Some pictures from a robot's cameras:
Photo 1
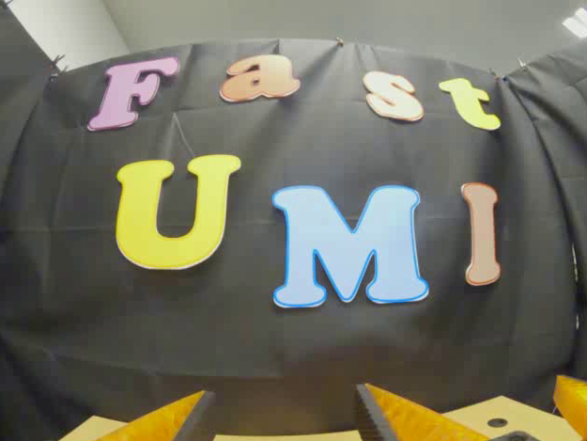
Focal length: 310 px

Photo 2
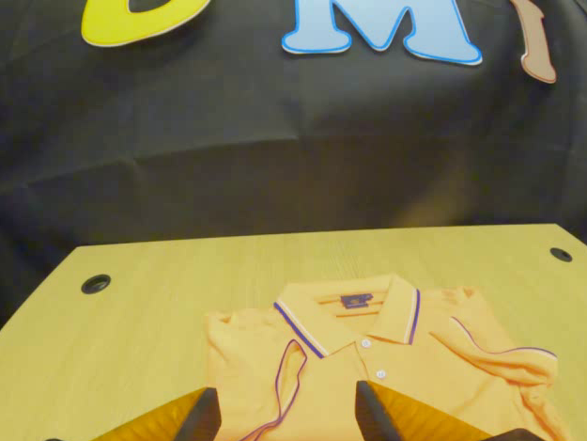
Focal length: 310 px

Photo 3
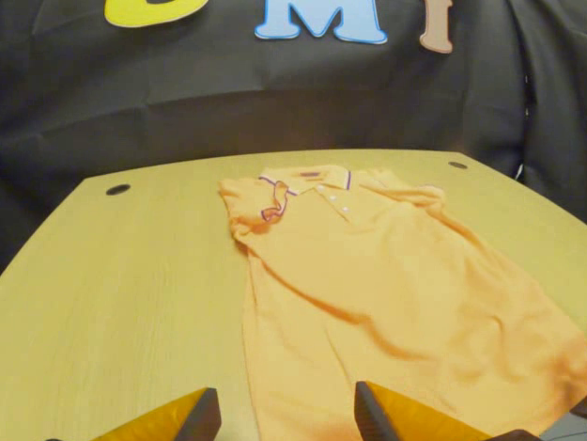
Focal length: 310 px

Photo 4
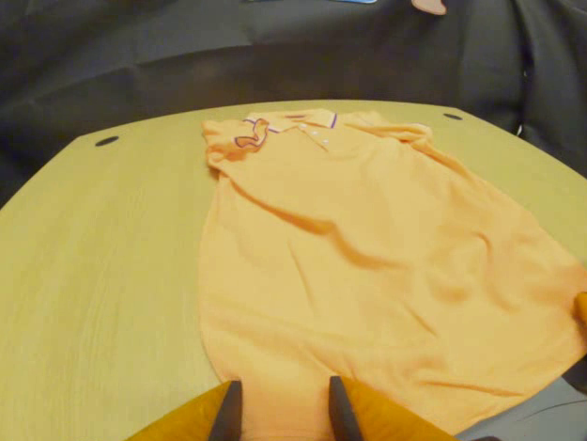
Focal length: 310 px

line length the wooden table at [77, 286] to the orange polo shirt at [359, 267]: 0.25 meters
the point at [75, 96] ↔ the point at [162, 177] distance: 0.60 meters
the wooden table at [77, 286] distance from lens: 0.21 meters
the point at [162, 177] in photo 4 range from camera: 0.38 meters
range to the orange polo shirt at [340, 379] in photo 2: 0.24 meters
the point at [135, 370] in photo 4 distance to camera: 0.15 meters
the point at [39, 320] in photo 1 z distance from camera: 0.56 meters
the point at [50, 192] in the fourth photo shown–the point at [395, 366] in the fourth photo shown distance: 0.55 meters
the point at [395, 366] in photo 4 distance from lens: 0.15 meters
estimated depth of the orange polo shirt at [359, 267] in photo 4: 0.23 meters
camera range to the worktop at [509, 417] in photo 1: 0.46 meters
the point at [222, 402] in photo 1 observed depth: 0.57 meters
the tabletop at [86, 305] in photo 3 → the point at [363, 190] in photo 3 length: 0.50 meters
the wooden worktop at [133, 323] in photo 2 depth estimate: 0.33 meters
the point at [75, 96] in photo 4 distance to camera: 0.61 meters
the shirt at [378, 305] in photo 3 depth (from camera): 0.29 meters
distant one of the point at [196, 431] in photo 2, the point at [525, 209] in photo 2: the point at [525, 209] in photo 2
